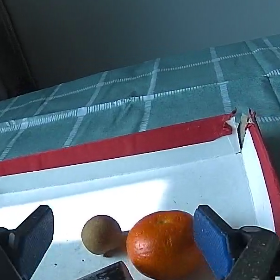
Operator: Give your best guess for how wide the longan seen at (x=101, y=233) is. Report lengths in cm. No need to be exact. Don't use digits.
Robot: three centimetres
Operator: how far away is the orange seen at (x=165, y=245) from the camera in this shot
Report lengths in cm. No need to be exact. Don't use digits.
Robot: eighteen centimetres
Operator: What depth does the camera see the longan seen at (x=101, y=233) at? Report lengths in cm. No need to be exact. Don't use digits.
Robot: twenty-one centimetres
